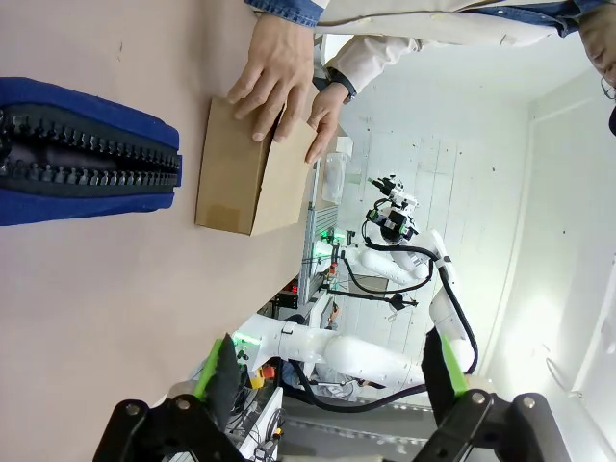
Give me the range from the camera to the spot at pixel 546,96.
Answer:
About 2.50m from the camera.
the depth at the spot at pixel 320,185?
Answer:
The camera is 1.99m from the spot at pixel 320,185.
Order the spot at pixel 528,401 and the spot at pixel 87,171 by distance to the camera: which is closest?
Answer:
Closer: the spot at pixel 528,401
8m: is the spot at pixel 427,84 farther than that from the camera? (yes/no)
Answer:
No
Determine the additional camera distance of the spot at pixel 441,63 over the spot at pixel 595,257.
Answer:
Roughly 0.88m farther from the camera.
